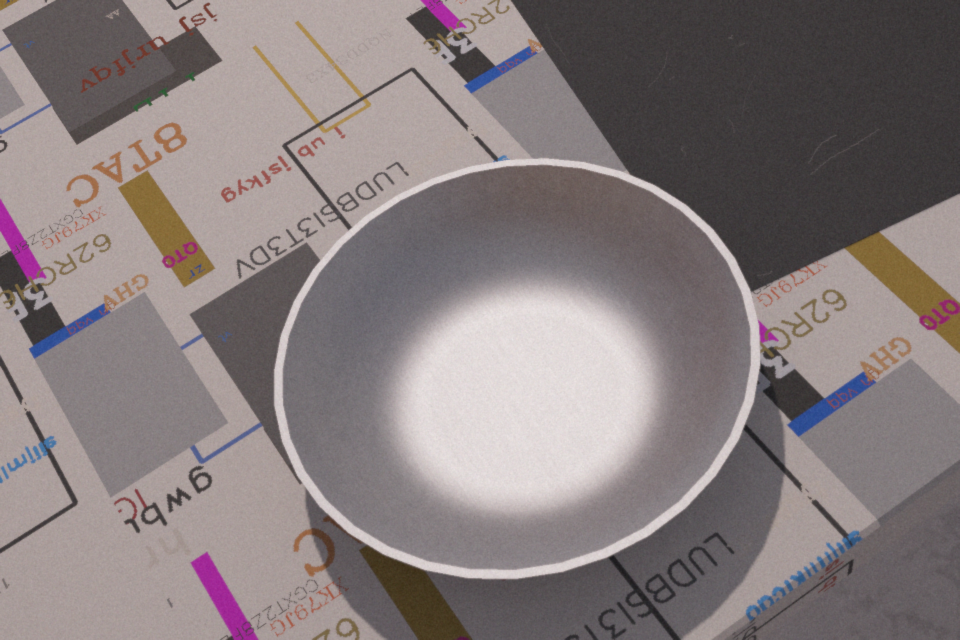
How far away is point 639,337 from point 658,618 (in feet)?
0.360

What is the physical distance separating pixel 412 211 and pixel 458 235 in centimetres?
2.1

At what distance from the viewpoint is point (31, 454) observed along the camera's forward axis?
543mm

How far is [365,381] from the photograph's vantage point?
1.715 feet

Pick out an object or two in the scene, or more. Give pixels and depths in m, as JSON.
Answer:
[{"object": "bowl", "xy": [517, 368], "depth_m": 0.523}]

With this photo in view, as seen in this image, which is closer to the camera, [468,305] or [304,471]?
[304,471]

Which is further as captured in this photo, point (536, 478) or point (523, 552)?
point (536, 478)

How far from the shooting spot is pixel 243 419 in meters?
0.536

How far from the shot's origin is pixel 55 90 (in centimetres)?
65.5

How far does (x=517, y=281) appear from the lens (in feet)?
1.780

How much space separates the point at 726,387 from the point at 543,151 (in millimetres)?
153

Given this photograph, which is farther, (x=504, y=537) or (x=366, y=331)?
(x=366, y=331)

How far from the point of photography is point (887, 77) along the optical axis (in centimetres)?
57.5

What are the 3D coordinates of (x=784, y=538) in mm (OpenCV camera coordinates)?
(105, 75, 473)

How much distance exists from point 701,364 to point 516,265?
0.291 ft

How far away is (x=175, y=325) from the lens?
1.858 feet

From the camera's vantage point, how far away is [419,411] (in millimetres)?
520

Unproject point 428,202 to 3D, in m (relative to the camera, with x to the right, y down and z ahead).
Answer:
(-0.020, -0.046, 0.538)
